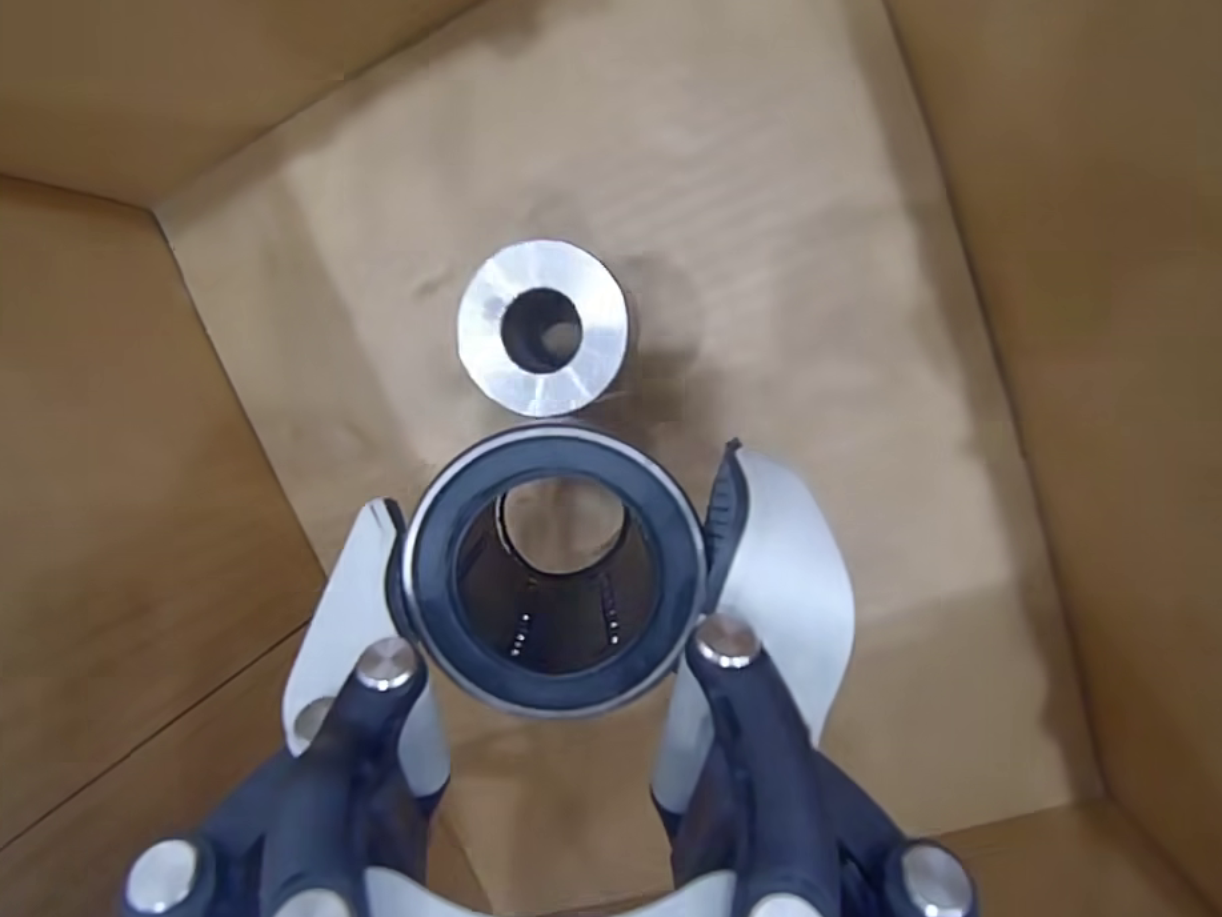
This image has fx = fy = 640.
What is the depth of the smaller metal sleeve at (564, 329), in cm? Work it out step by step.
True size ≈ 3.8 cm
Endpoints: (457, 329), (628, 329)
Size in pixels = 628 − 457 = 171 px
Depth = focal length × true size ÷ size in pixels = 640 × 3.8 ÷ 171 = 14.2 cm
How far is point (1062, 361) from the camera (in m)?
0.139
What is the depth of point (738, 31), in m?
0.161
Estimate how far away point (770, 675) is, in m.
0.087
